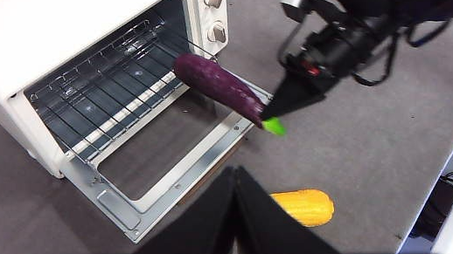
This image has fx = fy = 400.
the green cap forward separation from the fingertips along the gripper's pointing direction (cm) = 37
axial distance tip to the eggplant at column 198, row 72 (cm) = 41
required lateral move for the eggplant = left
the green cap horizontal side vs hand = right
